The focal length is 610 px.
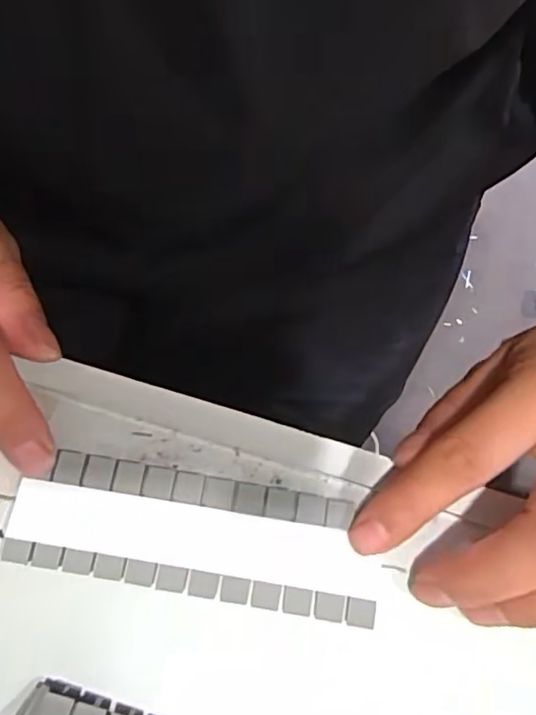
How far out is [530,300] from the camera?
1.06 meters

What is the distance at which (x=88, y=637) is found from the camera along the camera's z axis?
0.20 metres

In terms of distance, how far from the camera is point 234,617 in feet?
0.65

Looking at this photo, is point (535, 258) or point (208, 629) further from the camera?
point (535, 258)

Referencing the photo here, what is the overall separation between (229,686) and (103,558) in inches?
2.29

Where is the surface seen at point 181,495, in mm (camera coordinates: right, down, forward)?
(-30, 48, 208)

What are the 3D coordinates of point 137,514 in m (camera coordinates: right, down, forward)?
(-0.044, 0.053, 0.205)

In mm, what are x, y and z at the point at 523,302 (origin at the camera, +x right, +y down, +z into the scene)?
(450, -96, 1062)

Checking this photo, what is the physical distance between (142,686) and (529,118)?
0.36 meters

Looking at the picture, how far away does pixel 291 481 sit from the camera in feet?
0.70

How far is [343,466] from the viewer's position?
0.22m

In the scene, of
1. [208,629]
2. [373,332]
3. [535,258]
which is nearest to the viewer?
[208,629]

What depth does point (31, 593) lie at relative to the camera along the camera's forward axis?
0.661 ft

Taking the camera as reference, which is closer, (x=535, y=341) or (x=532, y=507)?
(x=532, y=507)

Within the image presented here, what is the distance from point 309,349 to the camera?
39.1 cm

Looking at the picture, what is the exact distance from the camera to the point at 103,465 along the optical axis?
0.698 feet

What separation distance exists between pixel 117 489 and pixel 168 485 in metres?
0.02

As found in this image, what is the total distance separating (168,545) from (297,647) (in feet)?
0.18

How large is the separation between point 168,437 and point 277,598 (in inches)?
2.65

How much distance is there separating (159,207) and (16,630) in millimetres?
195

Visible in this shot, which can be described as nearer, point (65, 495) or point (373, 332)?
point (65, 495)

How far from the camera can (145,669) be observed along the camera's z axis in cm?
19.5

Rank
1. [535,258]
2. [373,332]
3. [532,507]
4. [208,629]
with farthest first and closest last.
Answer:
[535,258] > [373,332] > [208,629] > [532,507]
